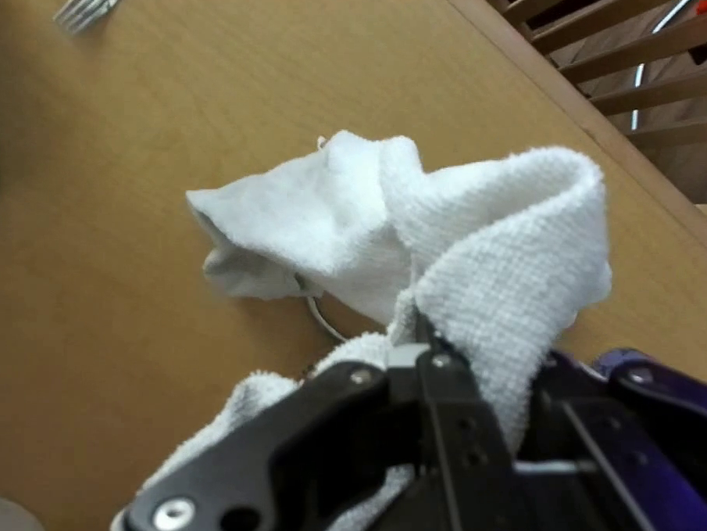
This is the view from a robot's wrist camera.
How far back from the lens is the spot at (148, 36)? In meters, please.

0.422m

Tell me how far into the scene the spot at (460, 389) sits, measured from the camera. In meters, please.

0.111m

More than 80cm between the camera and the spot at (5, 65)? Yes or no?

no

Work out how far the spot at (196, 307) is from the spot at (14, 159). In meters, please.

0.172m

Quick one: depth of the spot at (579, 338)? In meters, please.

0.523m

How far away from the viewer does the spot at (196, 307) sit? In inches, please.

18.5in

